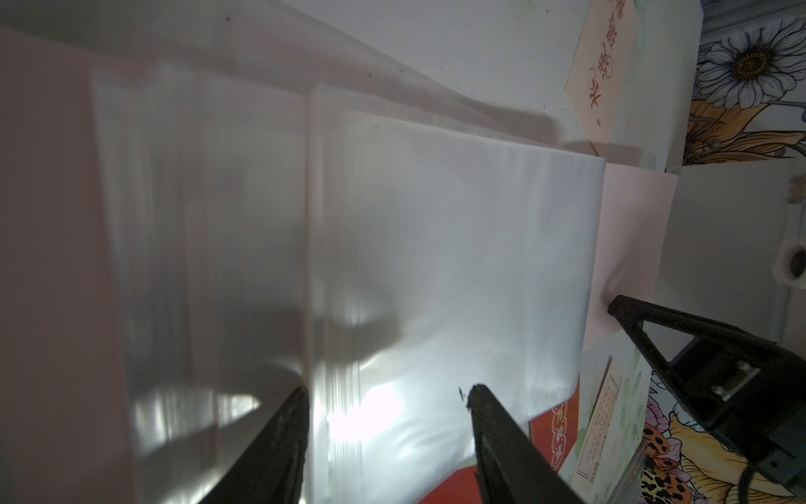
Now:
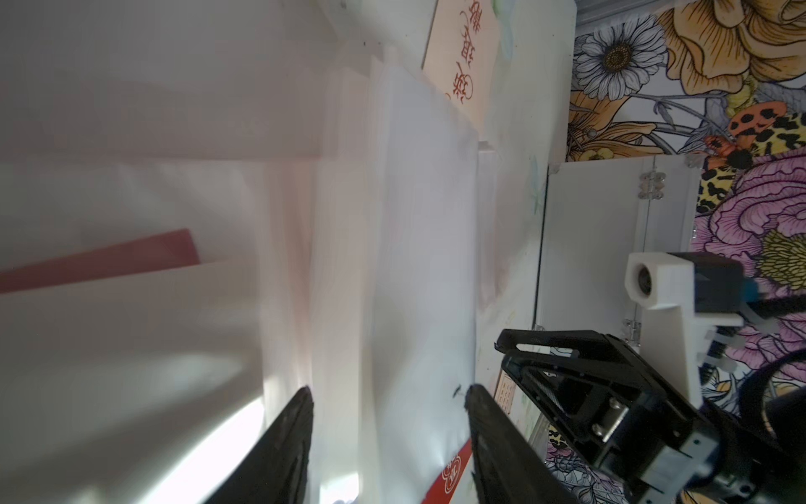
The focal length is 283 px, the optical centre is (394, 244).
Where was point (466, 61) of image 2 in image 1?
[611, 45]
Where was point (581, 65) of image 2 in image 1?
[703, 74]
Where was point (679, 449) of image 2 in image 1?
out of view
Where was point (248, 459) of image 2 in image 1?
on the gripper
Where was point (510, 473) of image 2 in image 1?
on the gripper
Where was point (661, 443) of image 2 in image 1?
moved
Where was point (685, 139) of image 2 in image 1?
out of view
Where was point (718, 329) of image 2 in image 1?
out of view
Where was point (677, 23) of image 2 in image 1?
out of view
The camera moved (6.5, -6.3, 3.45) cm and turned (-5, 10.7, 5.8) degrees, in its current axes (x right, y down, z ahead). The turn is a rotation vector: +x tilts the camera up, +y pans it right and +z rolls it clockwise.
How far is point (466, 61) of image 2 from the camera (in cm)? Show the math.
In image 1: (611, 45)
Lens distortion: small, but non-square pixels can throw off triangulation
Depth ≈ 21.9 cm
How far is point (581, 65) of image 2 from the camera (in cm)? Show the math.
In image 1: (703, 74)
Lens distortion: small, but non-square pixels can throw off triangulation
Depth ≈ 52.1 cm
